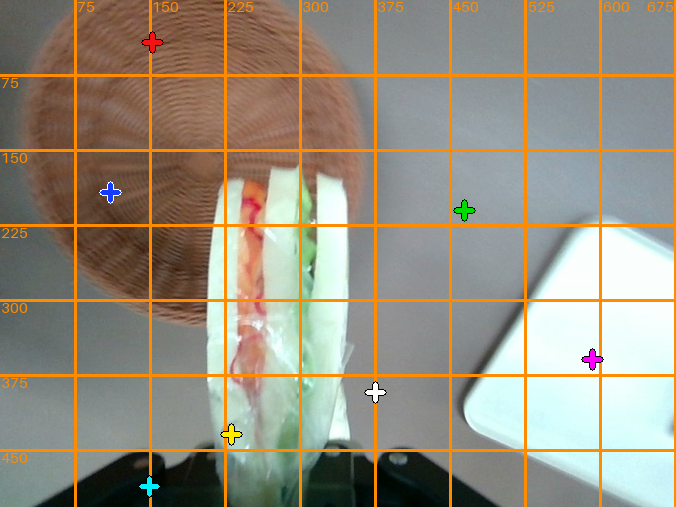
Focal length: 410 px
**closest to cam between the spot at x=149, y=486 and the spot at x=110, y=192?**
The spot at x=149, y=486

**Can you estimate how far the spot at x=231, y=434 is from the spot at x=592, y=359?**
452 millimetres

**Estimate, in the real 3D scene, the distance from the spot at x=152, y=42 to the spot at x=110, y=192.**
145 millimetres

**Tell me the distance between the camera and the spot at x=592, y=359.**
440 millimetres

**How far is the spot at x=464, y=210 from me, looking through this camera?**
406 millimetres

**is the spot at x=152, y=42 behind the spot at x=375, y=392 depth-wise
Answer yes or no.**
No

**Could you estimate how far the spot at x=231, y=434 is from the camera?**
108 millimetres

